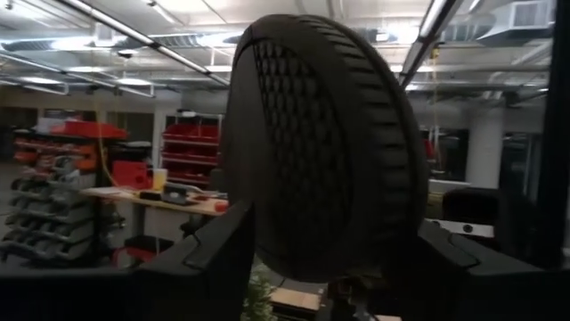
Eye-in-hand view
In the image from the wrist camera, what shift lines the gripper up on the textured footbed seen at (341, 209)?
Answer: 0.5 cm to the right, then 1.6 cm up
